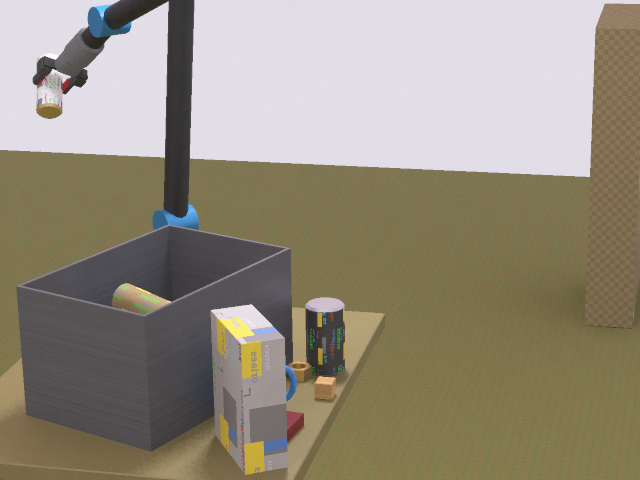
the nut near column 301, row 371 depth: 2.71 m
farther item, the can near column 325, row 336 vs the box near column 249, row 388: the can
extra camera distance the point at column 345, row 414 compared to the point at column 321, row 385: 2.02 m
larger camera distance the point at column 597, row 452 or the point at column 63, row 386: the point at column 597, row 452
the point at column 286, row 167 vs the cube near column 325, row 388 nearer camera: the cube near column 325, row 388
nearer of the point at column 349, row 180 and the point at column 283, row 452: the point at column 283, row 452
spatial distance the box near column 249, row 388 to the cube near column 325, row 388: 0.31 m
